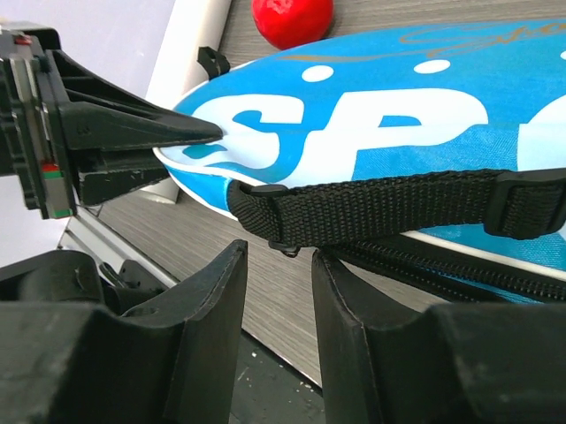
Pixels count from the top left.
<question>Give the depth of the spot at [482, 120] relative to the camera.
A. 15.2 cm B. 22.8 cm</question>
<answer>A</answer>
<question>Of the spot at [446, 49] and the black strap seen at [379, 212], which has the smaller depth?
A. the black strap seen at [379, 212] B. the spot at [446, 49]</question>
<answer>A</answer>
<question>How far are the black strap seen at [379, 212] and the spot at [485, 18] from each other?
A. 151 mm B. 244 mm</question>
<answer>B</answer>
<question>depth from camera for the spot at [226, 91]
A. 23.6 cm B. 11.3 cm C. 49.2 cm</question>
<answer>A</answer>
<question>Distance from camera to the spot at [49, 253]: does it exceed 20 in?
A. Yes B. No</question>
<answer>B</answer>
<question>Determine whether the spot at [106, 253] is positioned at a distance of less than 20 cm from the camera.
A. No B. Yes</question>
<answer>A</answer>
